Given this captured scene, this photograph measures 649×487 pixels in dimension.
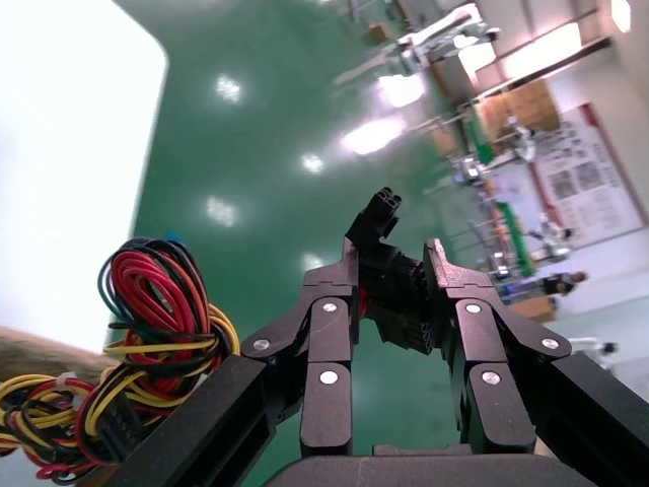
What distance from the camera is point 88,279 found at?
65.6 cm

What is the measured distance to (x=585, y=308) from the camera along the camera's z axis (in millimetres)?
5640

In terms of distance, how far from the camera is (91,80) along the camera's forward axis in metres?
0.778

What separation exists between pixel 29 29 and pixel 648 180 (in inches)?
272.42

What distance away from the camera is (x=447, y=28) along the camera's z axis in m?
6.407

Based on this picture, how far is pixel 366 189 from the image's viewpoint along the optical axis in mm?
3305

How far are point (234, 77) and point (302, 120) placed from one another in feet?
1.928

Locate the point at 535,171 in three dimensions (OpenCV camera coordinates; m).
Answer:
(3.150, -1.068, 6.329)

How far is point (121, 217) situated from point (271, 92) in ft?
6.736

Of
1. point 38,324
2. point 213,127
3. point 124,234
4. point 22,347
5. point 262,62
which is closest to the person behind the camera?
point 22,347

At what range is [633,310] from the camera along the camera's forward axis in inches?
211.18

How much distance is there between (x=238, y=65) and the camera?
2.414 m

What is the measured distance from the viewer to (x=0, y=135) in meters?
0.626

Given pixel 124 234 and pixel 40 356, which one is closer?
pixel 40 356

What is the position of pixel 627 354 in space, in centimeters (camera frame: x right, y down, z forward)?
(389.0, 142.9, 531.0)

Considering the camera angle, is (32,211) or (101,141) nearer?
(32,211)

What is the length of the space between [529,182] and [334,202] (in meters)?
4.668

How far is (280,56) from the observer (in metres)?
2.875

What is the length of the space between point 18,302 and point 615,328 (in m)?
6.486

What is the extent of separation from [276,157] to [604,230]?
17.342 ft

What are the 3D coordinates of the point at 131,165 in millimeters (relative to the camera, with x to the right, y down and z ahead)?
(-327, -132, 786)

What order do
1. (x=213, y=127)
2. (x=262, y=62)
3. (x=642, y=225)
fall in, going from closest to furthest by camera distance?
(x=213, y=127) → (x=262, y=62) → (x=642, y=225)
